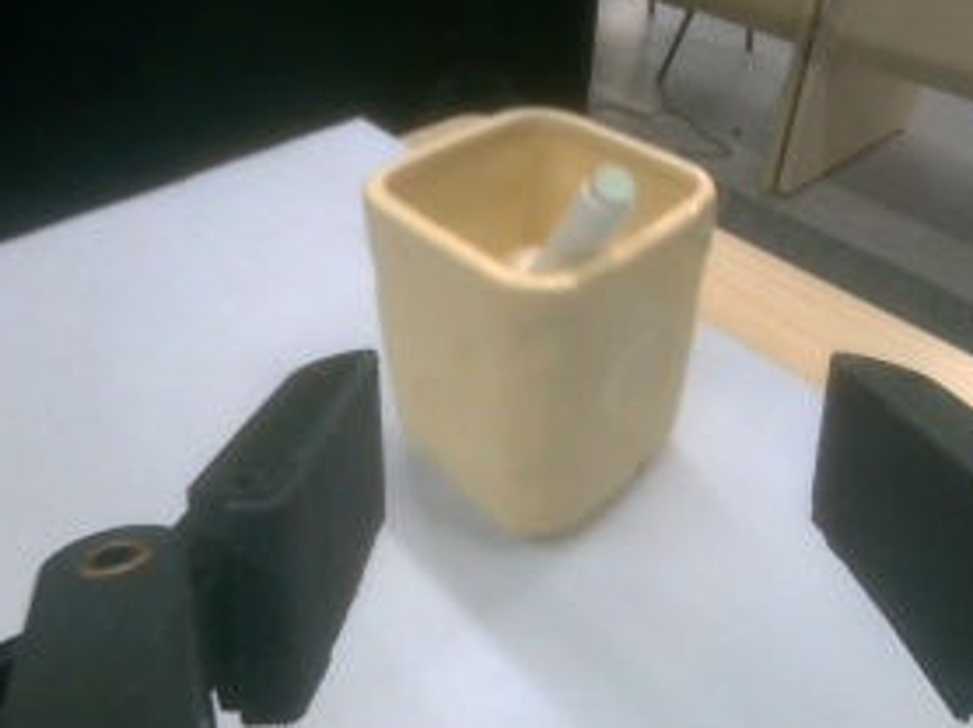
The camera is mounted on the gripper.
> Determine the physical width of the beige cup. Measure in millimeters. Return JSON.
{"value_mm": 95}
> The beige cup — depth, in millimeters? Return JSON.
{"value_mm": 197}
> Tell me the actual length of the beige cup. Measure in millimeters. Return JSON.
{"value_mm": 140}
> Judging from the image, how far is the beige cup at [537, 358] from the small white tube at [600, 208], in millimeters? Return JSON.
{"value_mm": 44}
